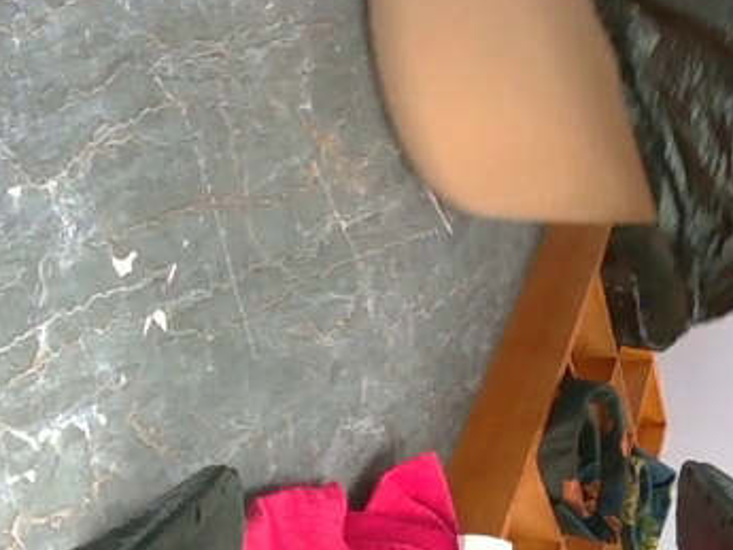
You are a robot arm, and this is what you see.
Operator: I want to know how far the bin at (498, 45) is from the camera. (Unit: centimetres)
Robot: Seen from the camera, the bin at (498, 45) lies at a depth of 42.2 centimetres.
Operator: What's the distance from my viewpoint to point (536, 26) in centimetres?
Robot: The camera sees point (536, 26) at a depth of 40.9 centimetres.
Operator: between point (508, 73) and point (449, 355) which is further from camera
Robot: Of point (508, 73) and point (449, 355), the camera is farther from point (449, 355).
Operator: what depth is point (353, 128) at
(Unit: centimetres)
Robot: Point (353, 128) appears at a camera distance of 44.6 centimetres.
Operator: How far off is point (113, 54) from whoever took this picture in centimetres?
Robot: Along the camera's viewing axis, point (113, 54) is 31.7 centimetres out.
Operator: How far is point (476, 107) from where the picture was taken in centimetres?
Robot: Looking through the camera, point (476, 107) is about 44.2 centimetres away.
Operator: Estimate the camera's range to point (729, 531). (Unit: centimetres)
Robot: Looking through the camera, point (729, 531) is about 11.1 centimetres away.
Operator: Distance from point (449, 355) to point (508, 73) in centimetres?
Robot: A string stretched from point (508, 73) to point (449, 355) would measure 17.6 centimetres.
